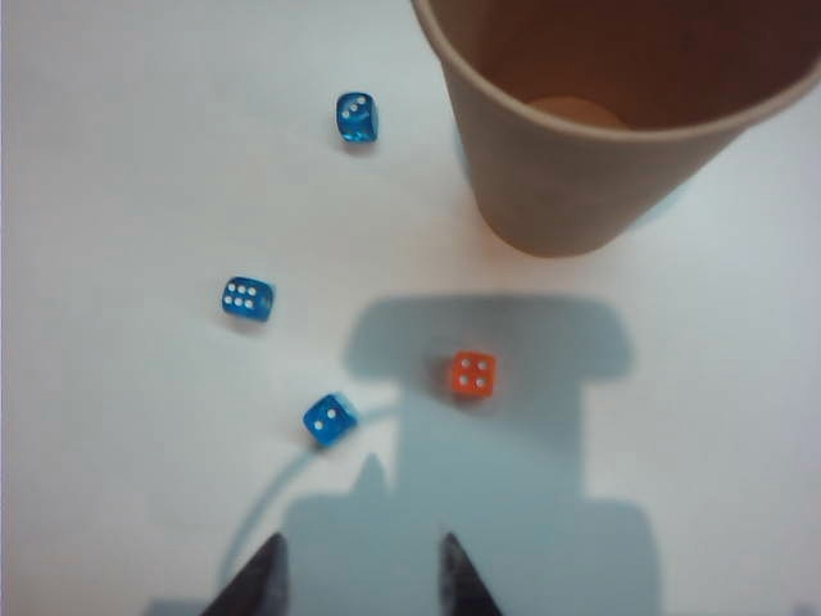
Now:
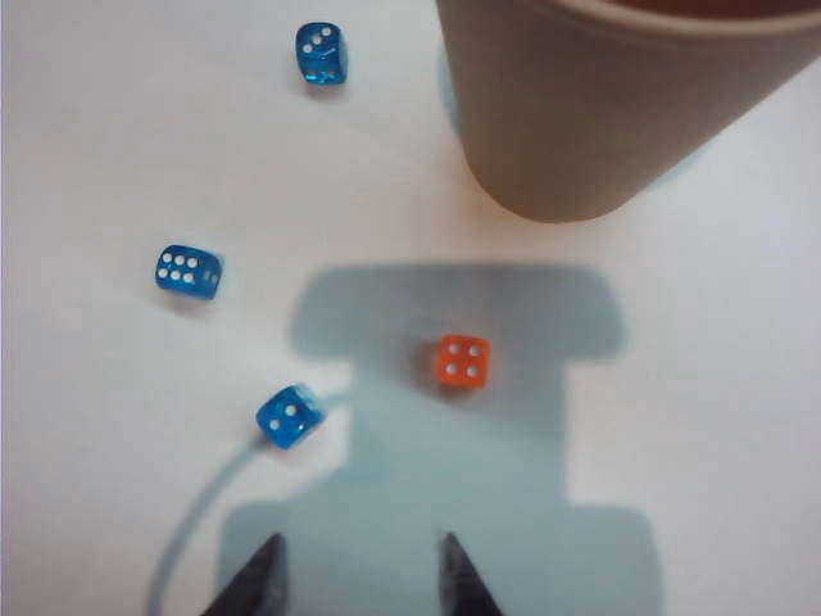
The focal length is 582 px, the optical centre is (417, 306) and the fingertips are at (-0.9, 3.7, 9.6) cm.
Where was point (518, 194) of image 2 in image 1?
[523, 237]
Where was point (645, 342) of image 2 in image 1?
[651, 360]
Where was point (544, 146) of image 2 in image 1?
[536, 203]
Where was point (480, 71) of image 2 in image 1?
[482, 149]
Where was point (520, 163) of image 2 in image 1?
[520, 214]
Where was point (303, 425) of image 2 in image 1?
[341, 426]
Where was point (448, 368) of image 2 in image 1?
[460, 380]
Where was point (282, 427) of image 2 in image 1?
[325, 428]
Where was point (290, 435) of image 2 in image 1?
[330, 434]
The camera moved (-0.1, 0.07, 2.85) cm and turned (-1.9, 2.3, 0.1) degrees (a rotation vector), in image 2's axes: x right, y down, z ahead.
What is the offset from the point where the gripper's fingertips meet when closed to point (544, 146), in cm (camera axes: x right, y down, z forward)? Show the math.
Same point in image 1: (536, 203)
Lens distortion: small
With the camera's turn undone = (536, 203) rotated by (1.9, -2.3, -0.1) degrees = (512, 184)
Shift in y = 184 - 146 = 38 px
Pixels from centre = 184 - 306 = -122 px
Depth = (focal length * move down - pixels from centre * move ahead) / shift = (582 * 0.07 - (-122) * 2.85) / 38 = (40.74 - (-347.7)) / 38 = 388.44 / 38 = 10.2 cm
Right of the camera = (x - centre x) * depth / focal length = (544 - 417) * 10.2 / 582 = 2.2 cm
Down from the camera = (y - centre y) * depth / focal length = (146 - 306) * 10.2 / 582 = -2.8 cm
From the fingertips = (right, down, depth) - fingertips = (2.2, -2.8, 10.2) - (-0.9, 3.7, 9.6) = (3.1, -6.5, 0.6) cm
Would closing now pinch that exact spot? no
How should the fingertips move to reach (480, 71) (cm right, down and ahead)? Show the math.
Same point in image 1: (482, 149)
Lens distortion: small
With the camera's turn undone = (482, 149) rotated by (1.9, -2.3, -0.1) degrees = (459, 129)
Shift in y = 129 - 71 = 58 px
Pixels from centre = 129 - 306 = -177 px
Depth = (focal length * move down - pixels from centre * move ahead) / shift = (582 * 0.07 - (-177) * 2.85) / 58 = (40.74 - (-504.45)) / 58 = 545.19 / 58 = 9.4 cm
Right of the camera = (x - centre x) * depth / focal length = (480 - 417) * 9.4 / 582 = 1.0 cm
Down from the camera = (y - centre y) * depth / focal length = (71 - 306) * 9.4 / 582 = -3.8 cm
From the fingertips = (right, down, depth) - fingertips = (1.0, -3.8, 9.4) - (-0.9, 3.7, 9.6) = (1.9, -7.5, -0.2) cm
Would closing now pinch that exact spot? no
